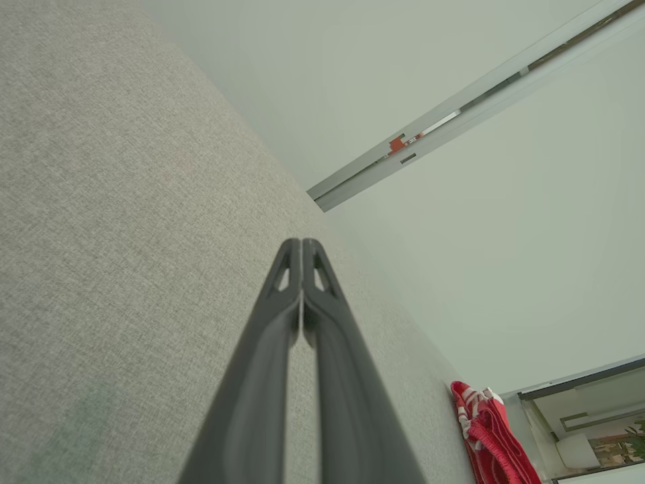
(1) what is distance of the spot at pixel (x=154, y=163) to the camera
[cm] Reply in plain English.
Solution: 22.7cm, roughly.
(2) Could you figure out which of the spot at pixel (x=266, y=365) and the spot at pixel (x=197, y=254) is farther away? Reply in plain English.
Solution: The spot at pixel (x=197, y=254) is the more distant one.
(3) Estimate how far from the lens the spot at pixel (x=568, y=130) is. [cm] Reply in plain English.
Solution: The camera is 68.7cm from the spot at pixel (x=568, y=130).
(4) Camera-to-spot at pixel (x=487, y=360) range in cm? Reply in plain English.
Solution: About 111.3cm.
